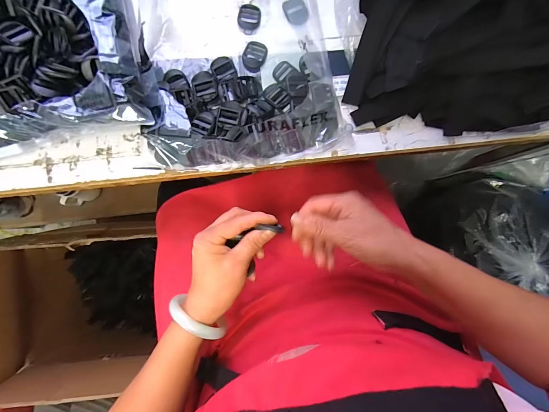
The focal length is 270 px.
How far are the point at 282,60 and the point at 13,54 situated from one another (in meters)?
0.32

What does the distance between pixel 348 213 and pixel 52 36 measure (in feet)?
1.34

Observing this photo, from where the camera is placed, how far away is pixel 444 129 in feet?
1.22

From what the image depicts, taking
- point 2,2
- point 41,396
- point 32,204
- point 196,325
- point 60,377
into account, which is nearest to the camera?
point 196,325

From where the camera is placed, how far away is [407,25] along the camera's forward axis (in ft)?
1.10

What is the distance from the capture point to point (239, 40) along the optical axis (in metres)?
0.39

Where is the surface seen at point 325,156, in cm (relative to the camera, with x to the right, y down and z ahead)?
(7.0, -6.8, 37.2)

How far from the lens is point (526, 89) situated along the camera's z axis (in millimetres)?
335

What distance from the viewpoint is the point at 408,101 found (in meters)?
0.37

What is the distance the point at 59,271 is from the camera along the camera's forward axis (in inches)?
32.78

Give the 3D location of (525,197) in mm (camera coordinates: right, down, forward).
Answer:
(647, -21, 689)

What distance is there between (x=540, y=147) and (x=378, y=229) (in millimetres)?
515

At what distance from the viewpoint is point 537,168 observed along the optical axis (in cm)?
67.9

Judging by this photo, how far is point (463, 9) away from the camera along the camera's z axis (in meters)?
0.31

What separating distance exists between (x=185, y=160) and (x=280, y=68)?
0.18m

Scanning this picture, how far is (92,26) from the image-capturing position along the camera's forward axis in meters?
0.32

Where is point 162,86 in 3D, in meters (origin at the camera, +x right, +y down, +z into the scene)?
(-0.150, -0.160, 0.359)

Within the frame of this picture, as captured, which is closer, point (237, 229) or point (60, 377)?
point (237, 229)

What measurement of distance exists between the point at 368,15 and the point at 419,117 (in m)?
0.15

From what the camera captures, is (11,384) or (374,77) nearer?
(374,77)

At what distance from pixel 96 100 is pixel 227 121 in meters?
0.15

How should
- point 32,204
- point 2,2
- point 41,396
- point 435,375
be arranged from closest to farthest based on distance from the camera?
1. point 435,375
2. point 2,2
3. point 41,396
4. point 32,204

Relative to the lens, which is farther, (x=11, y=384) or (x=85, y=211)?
(x=85, y=211)
